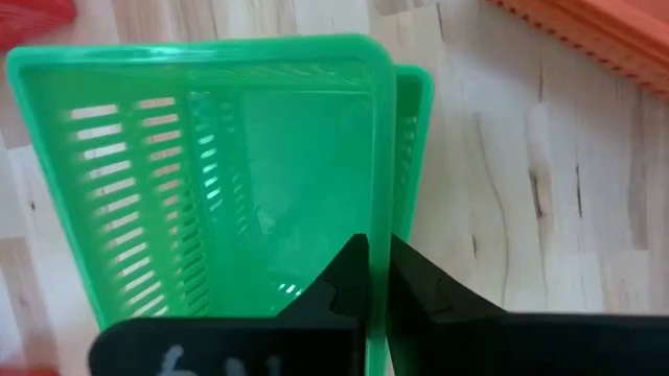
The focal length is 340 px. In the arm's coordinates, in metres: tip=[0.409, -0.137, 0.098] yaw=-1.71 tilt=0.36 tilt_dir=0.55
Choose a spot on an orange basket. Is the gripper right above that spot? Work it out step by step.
Orange basket: at (617, 29)
Going straight down, the gripper lands at: (392, 203)
Offset right in the picture ≈ 0.092 m
Offset up in the picture ≈ 0.081 m
Picture right, in the arm's axes = (cos(yaw), sin(yaw)) = (cos(-1.71), sin(-1.71)) = (-0.139, -0.990)
Picture up, in the arm's axes = (-sin(yaw), cos(yaw)) = (0.990, -0.139)
Move = offset right * picture right + offset up * picture up = 0.092 * (-0.139, -0.990) + 0.081 * (0.990, -0.139) = (0.067, -0.102) m
Target = tip + move = (0.409, -0.137) + (0.067, -0.102) = (0.476, -0.239) m
Length of the move = sqrt(0.067^2 + (-0.102)^2) = 0.122 m
Lined up (within 0.02 m)? 0.122 >= 0.02, so no
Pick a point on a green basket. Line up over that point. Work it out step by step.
Green basket: at (214, 142)
Going straight down, the gripper lands at: (392, 203)
Offset right in the picture ≈ -0.092 m
Offset up in the picture ≈ 0.038 m
Picture right, in the arm's axes = (cos(yaw), sin(yaw)) = (cos(-1.71), sin(-1.71)) = (-0.139, -0.990)
Picture up, in the arm's axes = (-sin(yaw), cos(yaw)) = (0.990, -0.139)
Move = offset right * picture right + offset up * picture up = -0.092 * (-0.139, -0.990) + 0.038 * (0.990, -0.139) = (0.050, 0.086) m
Target = tip + move = (0.409, -0.137) + (0.050, 0.086) = (0.459, -0.051) m
Length of the move = sqrt(0.050^2 + 0.086^2) = 0.099 m
Lined up to begin with (within 0.02 m)? 0.099 >= 0.02, so no
